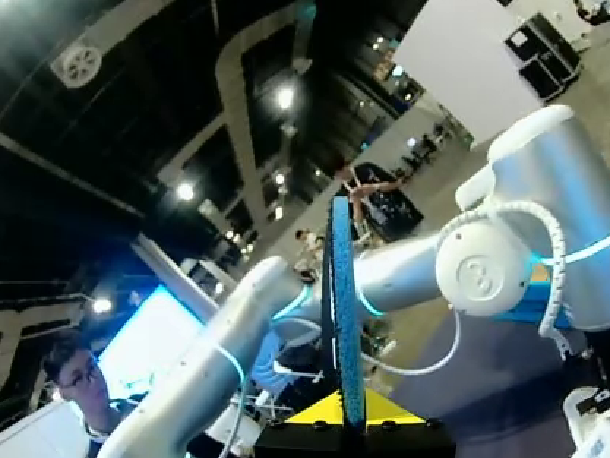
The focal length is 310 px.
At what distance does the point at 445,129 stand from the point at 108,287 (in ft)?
28.076

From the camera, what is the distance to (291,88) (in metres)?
6.879

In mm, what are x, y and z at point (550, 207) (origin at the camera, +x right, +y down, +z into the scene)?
(185, -25, 181)

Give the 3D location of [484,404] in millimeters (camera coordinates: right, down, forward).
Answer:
(382, 373, 501)

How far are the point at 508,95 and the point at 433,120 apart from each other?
6.800 ft

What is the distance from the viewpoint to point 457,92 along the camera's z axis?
5.150m

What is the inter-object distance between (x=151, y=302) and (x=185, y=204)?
18.986 feet

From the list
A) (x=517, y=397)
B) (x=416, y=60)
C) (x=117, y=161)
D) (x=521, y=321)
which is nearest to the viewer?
(x=517, y=397)

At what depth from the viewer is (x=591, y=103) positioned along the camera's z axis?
2.448 meters

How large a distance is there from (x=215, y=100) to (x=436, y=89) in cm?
443.7

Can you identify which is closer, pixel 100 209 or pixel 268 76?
pixel 100 209

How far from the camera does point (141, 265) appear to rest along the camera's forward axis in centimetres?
659.1

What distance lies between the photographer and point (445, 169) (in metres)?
5.923

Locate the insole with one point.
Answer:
[345, 297]

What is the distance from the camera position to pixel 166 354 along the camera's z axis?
5.265 ft

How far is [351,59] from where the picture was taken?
6.625 meters

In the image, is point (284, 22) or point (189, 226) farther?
point (189, 226)

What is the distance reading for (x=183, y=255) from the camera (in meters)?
7.254
